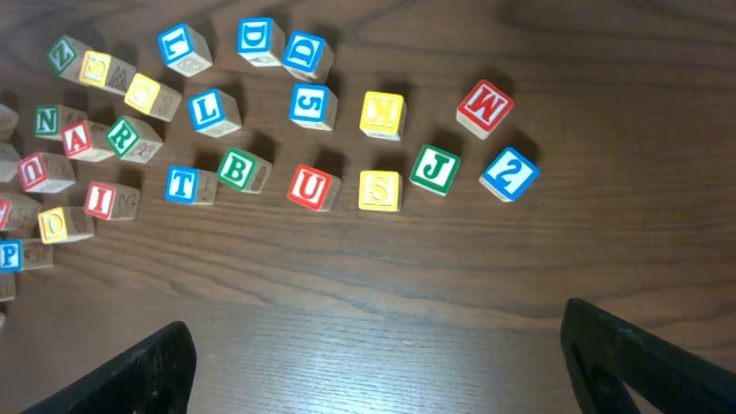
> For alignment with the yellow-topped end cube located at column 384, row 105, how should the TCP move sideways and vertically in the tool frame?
Translate 1.4 cm right and 2.2 cm up.
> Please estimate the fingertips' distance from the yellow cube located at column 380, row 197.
I estimate 19.7 cm.
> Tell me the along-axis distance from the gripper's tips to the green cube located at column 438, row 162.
19.5 cm along the approach axis.
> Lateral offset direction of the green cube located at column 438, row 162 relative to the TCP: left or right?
My answer: right.
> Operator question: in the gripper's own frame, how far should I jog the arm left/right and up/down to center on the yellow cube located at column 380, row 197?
Move the gripper 1.1 cm right and 4.2 cm down.
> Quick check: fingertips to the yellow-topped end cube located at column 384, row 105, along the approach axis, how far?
22.2 cm.
